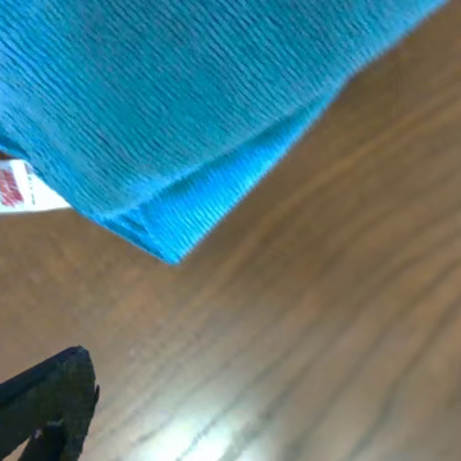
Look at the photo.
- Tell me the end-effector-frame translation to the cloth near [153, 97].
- 3.8cm left, then 5.6cm up, then 4.9cm forward.
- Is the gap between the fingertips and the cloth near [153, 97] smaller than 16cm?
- Yes.
